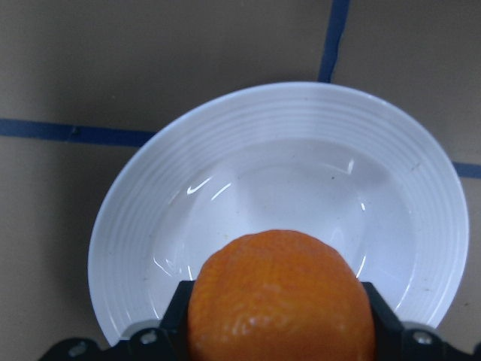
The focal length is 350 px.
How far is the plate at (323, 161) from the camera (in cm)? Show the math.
Actual size ≈ 19.8 cm
Edge pixels: (96, 219), (464, 198)
Apparent size = √((464 − 96)² + (219 − 198)²) = 369 px
Depth = focal length × actual size / apparent size = 350 × 19.8 / 369 = 18.8 cm
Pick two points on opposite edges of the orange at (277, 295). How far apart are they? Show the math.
Actual size ≈ 6.7 cm
Edge pixels: (192, 295), (366, 295)
Apparent size = 366 − 192 = 174 px
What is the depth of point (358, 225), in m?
0.218
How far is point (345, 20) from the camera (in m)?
0.180
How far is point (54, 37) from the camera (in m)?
0.168
